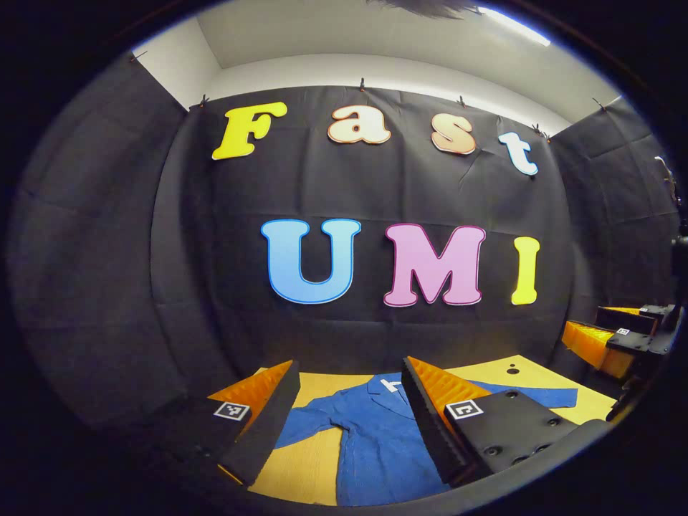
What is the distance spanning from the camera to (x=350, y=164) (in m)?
0.719

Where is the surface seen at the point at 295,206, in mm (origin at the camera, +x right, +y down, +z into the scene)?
(-158, -193, 719)

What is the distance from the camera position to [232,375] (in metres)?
0.784

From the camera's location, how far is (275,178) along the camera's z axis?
71.5cm

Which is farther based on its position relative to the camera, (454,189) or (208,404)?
(454,189)

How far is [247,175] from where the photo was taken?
0.709 m

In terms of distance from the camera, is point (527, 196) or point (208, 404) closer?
point (208, 404)

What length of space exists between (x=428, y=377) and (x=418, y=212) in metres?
0.678

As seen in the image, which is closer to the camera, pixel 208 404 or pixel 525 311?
pixel 208 404

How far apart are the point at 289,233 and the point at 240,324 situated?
1.389 ft

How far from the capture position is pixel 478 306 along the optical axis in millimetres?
686

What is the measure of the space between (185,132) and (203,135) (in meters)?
0.102

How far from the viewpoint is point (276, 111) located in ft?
2.335

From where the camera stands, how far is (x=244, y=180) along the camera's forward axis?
27.90 inches

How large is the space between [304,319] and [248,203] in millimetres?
484

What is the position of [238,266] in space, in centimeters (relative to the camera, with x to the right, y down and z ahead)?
(-36.3, 3.1, 72.7)

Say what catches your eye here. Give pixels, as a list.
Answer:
- yellow wooden table (313, 466)

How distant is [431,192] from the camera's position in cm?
70.4
